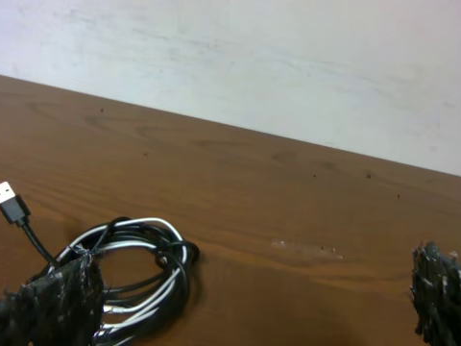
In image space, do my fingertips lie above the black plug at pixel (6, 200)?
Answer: no
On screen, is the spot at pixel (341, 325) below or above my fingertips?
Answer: below
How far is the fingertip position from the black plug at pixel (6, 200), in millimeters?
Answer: 235 millimeters
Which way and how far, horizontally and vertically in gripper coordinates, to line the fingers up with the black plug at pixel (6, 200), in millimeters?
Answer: left by 189 millimeters, down by 47 millimeters
